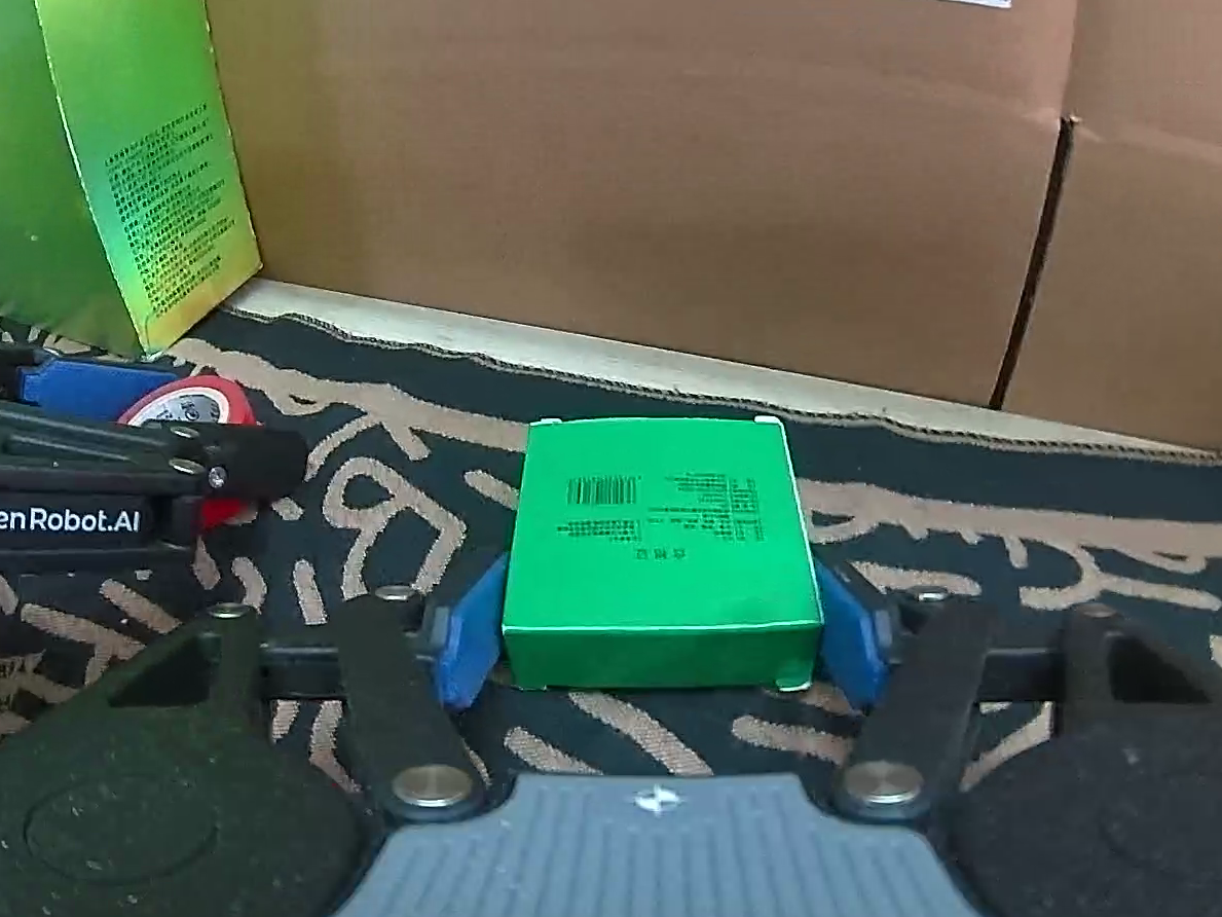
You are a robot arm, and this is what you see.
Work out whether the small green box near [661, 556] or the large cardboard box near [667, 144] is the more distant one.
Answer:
The large cardboard box
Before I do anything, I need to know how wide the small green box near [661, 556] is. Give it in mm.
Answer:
53 mm
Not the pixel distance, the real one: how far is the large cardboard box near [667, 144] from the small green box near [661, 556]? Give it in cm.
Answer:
11.7 cm
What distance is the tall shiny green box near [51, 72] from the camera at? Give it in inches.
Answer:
6.2 in
